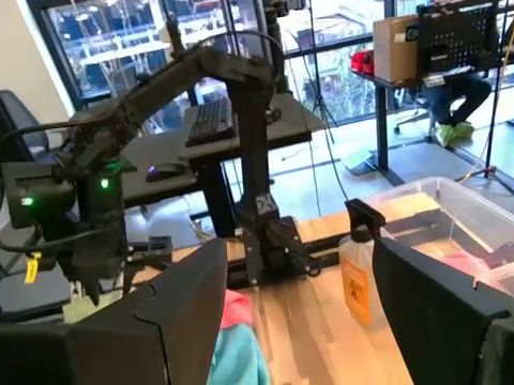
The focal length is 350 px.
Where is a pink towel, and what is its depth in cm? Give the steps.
Pixel: (238, 304)
Opposite edges: (237, 293), (237, 323)
Size in pixels = 323 - 293 = 30 px
Real size: about 5.1 cm
Distance = focal length * real size / size in pixels = 350 * 5.1 / 30 = 59.5 cm
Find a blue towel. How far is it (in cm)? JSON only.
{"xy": [238, 363], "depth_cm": 52.0}
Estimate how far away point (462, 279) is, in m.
0.075
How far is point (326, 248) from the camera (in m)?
0.750
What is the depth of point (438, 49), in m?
2.091
